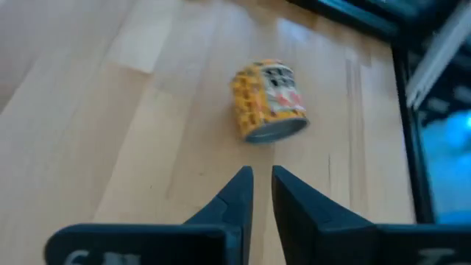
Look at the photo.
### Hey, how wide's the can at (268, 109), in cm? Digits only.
6.0

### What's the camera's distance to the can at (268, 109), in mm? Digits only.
202

